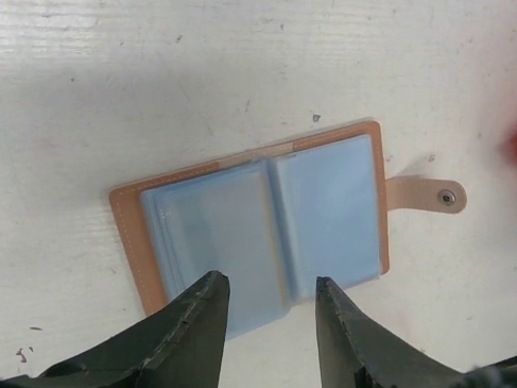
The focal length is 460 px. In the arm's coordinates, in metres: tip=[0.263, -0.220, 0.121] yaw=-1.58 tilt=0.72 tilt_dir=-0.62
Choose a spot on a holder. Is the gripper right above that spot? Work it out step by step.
Holder: at (262, 228)
Going straight down, the gripper lands at: (189, 209)
Error right in the image ≈ 0.041 m
Error up in the image ≈ -0.016 m
Image right, in the arm's axes = (cos(yaw), sin(yaw)) = (cos(-1.58), sin(-1.58)) = (-0.009, -1.000)
Image up, in the arm's axes = (-sin(yaw), cos(yaw)) = (1.000, -0.009)
Move = error right · image right + error up · image up = 0.041 · (-0.009, -1.000) + (-0.016) · (1.000, -0.009) = (-0.016, -0.041) m
Goal = tip + move = (0.263, -0.220) + (-0.016, -0.041) = (0.247, -0.261) m
Distance to move = √((-0.016)² + (-0.041)²) = 0.044 m
Lined up (within 0.02 m)? 0.044 ≥ 0.02, so no
